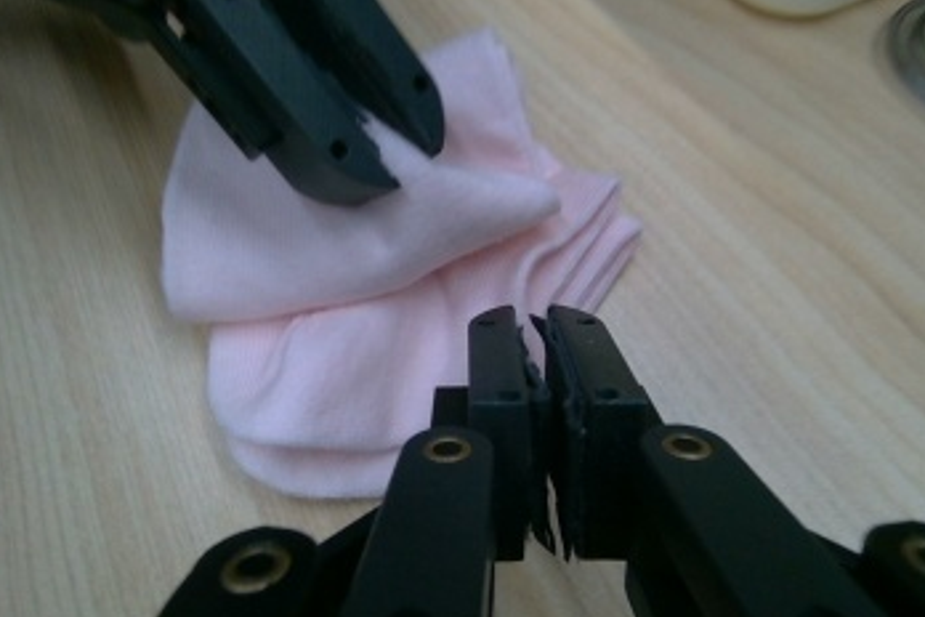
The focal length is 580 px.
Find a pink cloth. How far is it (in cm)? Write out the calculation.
Location: (341, 293)
Opposite edges: (211, 363), (519, 106)
Apparent size = √((519 − 211)² + (363 − 106)²) = 401 px
Real size ≈ 8.2 cm
Depth = focal length × real size ÷ apparent size = 580 × 8.2 ÷ 401 = 11.9 cm
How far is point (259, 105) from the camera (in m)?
0.092
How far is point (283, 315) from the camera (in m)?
0.118
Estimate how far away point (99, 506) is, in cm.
11.2
